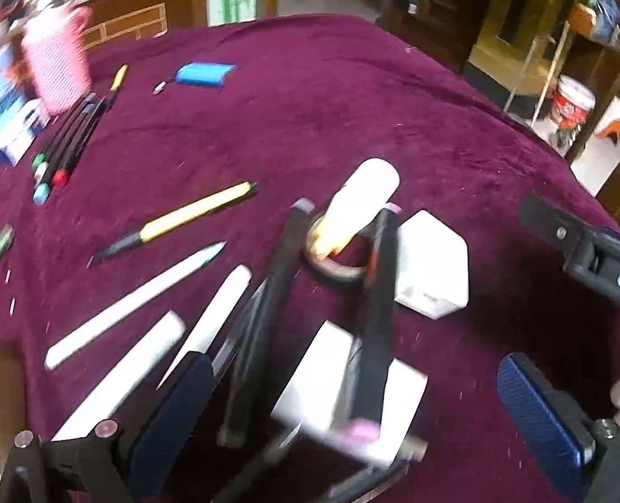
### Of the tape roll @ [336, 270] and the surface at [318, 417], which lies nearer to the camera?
surface at [318, 417]

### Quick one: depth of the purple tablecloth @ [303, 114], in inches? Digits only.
12.7

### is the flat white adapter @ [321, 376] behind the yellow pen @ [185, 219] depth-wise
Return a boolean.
False

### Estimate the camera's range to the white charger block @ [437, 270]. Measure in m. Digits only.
0.174

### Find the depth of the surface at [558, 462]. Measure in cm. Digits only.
5.6

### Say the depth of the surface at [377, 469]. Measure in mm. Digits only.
138

